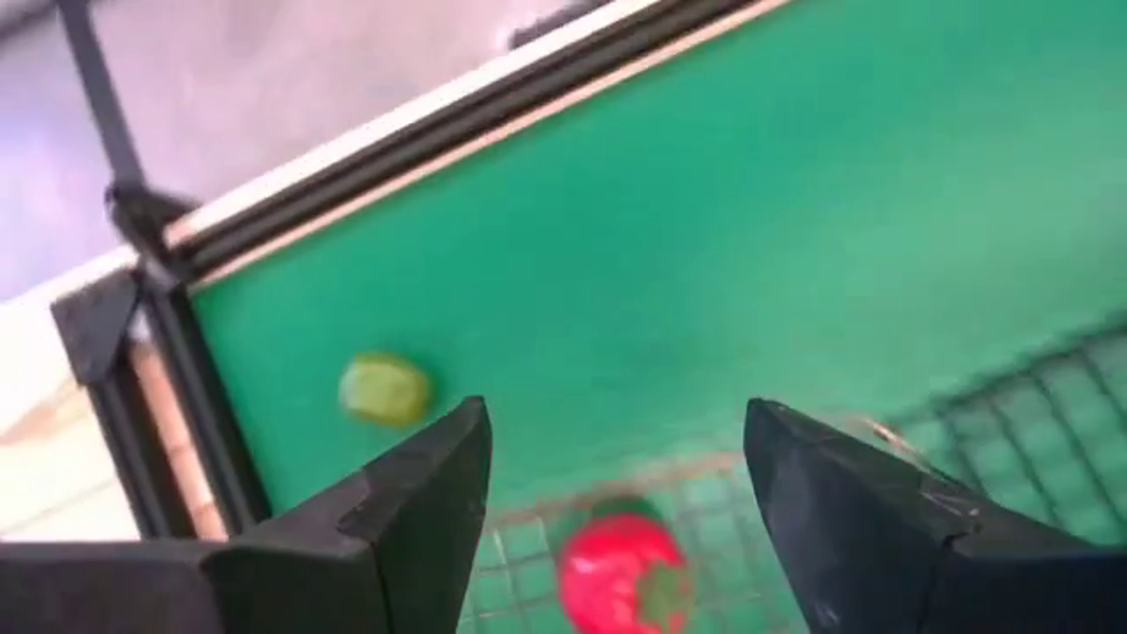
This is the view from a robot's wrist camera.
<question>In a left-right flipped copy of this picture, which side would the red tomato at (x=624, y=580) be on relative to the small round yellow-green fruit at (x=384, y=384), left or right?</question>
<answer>left</answer>
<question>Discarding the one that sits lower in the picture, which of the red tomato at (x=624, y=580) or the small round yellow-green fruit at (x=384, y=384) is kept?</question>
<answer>the small round yellow-green fruit</answer>
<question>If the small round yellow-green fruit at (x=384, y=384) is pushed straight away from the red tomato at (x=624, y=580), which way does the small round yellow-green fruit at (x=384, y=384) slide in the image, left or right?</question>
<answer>left</answer>
